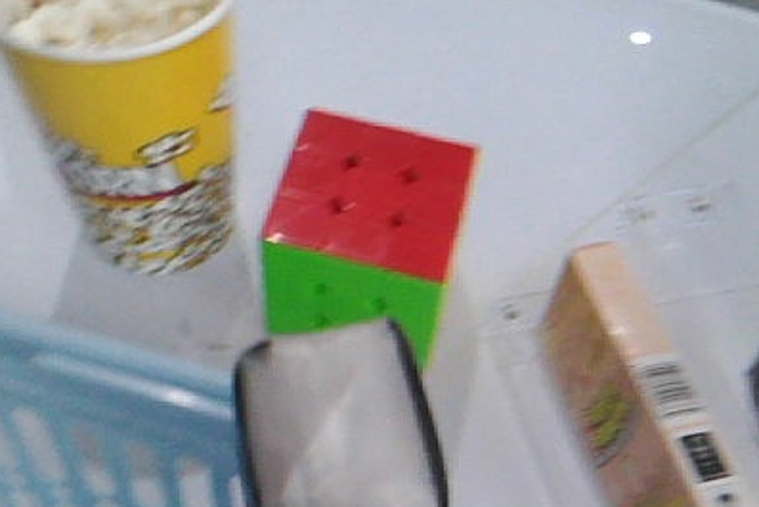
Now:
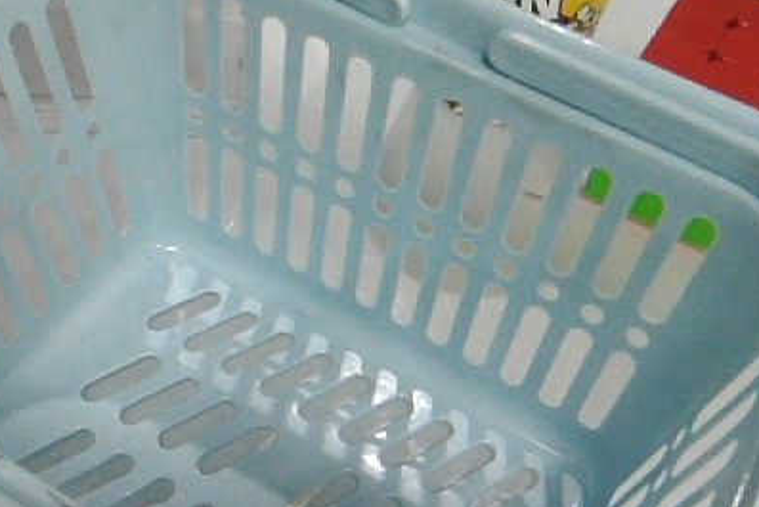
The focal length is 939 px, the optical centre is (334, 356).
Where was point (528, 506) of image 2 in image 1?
out of view
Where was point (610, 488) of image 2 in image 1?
out of view
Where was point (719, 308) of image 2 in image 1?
out of view
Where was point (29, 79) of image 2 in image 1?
out of view
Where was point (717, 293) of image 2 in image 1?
out of view
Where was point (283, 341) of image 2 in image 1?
out of view
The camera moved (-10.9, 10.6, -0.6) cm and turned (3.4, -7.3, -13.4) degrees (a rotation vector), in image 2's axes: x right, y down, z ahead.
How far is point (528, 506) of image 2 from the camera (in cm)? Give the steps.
Same point in image 1: out of view, so can't triangulate
Estimated depth ≈ 41.4 cm
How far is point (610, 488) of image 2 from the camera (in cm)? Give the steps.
Same point in image 1: out of view, so can't triangulate
Estimated depth ≈ 40.0 cm
